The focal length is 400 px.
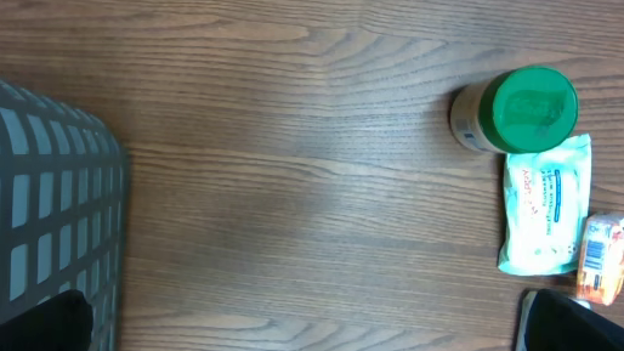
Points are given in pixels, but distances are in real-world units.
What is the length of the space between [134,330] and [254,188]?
188mm

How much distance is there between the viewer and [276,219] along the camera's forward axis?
38.3 cm

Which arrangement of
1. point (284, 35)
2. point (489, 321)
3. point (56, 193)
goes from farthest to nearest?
point (489, 321)
point (284, 35)
point (56, 193)

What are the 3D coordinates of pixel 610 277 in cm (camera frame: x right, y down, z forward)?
(26.7, 9.1, 36.0)

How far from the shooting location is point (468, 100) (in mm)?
342

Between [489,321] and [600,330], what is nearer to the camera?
[600,330]

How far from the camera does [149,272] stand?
0.383m

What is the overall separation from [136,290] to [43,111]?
22.5 cm

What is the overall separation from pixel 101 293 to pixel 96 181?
0.308ft

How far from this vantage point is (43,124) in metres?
0.211

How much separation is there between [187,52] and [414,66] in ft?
0.707

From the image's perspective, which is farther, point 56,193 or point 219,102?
point 219,102

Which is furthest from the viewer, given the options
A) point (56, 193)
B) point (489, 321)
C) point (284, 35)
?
point (489, 321)

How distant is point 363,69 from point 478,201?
16.9cm

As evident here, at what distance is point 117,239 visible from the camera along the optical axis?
344mm

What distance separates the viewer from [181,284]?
15.15 inches

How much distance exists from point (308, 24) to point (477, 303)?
31.8 centimetres

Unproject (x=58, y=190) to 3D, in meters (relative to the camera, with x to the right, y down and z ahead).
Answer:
(-0.148, 0.009, 0.224)

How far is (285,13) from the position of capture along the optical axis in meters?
0.369

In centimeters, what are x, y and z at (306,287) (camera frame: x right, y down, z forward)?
(-0.6, 11.0, 39.0)

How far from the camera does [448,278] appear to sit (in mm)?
394

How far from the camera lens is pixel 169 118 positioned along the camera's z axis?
372mm
